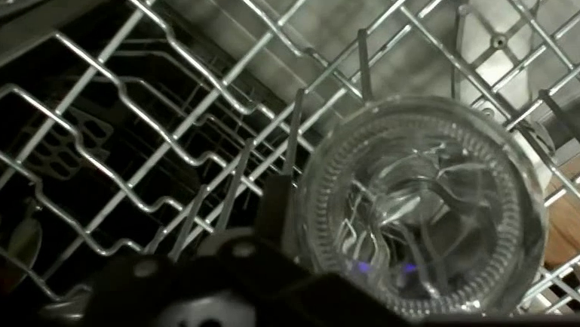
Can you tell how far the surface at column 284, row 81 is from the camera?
Approximately 71.3 cm

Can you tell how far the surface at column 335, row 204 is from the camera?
Approximately 16.1 cm

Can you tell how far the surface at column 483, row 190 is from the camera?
Approximately 15.3 cm

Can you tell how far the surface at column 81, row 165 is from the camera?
Approximately 57.3 cm

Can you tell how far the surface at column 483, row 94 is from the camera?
Approximately 28.7 cm

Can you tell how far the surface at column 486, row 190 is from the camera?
Approximately 15.3 cm

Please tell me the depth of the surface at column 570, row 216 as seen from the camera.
Approximately 100.1 cm

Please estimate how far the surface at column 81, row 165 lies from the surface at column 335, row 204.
Approximately 46.7 cm

